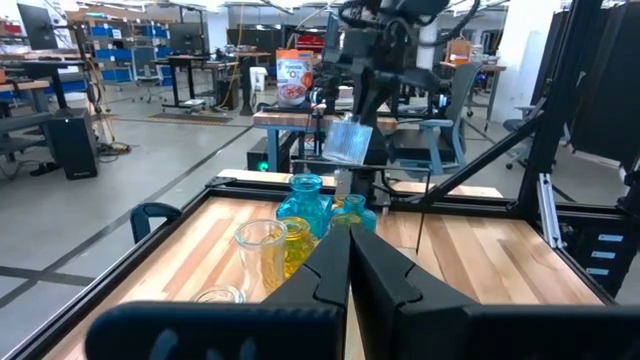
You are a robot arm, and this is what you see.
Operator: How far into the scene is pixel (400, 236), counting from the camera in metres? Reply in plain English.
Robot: Somewhere near 0.64 m.
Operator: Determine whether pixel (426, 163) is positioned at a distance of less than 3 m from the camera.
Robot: Yes.
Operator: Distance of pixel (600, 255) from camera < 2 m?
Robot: Yes.
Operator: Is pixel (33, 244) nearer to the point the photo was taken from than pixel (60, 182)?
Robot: Yes.
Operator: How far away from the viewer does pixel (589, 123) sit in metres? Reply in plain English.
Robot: Close to 3.59 m.
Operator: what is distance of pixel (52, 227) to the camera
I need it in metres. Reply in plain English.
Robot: Around 2.28 m.
